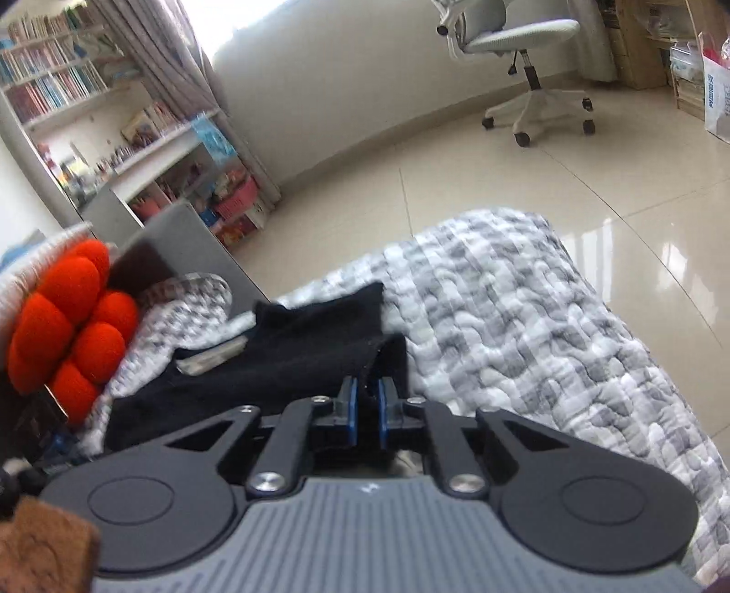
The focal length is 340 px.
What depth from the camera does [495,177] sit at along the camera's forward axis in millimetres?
1111

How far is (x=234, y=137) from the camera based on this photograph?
66.27 inches

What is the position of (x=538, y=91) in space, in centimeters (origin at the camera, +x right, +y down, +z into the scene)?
(74.9, -91.9, 112.7)

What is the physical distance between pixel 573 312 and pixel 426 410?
0.153 m

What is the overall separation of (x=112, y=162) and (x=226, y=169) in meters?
0.679

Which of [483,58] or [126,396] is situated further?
[483,58]

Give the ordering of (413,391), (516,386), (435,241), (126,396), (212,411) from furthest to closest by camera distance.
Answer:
(126,396) > (435,241) > (212,411) > (413,391) > (516,386)

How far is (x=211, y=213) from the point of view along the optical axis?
5.714 feet

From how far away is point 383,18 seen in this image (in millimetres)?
1342

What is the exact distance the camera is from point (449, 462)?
0.209 ft

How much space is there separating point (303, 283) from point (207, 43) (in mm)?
1609

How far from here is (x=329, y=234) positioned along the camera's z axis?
1388 mm

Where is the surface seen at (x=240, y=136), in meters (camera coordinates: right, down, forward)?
(-0.761, -1.004, 1.773)

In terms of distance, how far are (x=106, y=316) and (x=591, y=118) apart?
170.2 centimetres

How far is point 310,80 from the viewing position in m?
1.592

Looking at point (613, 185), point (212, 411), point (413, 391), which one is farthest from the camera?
point (613, 185)

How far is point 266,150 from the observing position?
1851 millimetres

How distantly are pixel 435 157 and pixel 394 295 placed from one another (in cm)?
139.4

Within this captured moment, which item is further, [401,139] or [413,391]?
[401,139]

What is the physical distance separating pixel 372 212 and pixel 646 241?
101.4cm

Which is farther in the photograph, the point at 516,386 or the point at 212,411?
the point at 212,411

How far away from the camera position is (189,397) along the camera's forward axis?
0.934 ft

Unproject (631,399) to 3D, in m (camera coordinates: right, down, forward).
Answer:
(0.140, 0.051, 0.134)
